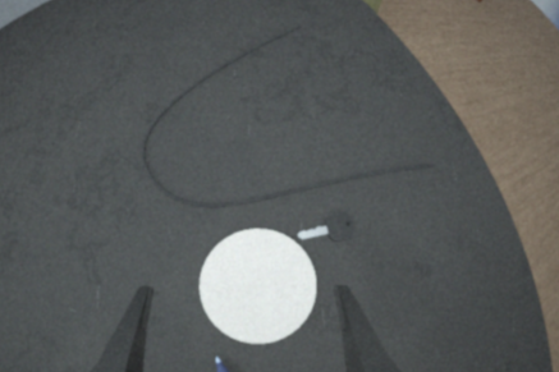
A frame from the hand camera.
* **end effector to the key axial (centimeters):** 10
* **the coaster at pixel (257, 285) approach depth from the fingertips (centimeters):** 6
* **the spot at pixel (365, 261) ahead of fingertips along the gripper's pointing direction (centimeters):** 8
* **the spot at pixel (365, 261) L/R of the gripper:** right
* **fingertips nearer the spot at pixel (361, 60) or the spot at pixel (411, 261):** spot at pixel (411, 261)
